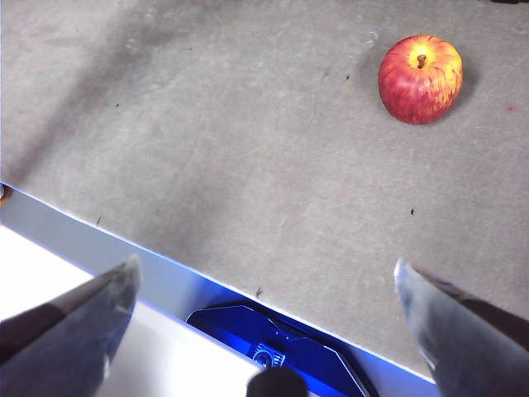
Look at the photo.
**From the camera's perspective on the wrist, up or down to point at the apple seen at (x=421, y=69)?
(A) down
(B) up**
B

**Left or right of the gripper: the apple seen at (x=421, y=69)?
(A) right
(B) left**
A

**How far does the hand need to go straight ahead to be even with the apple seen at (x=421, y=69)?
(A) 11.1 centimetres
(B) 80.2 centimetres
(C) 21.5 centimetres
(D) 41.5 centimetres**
C

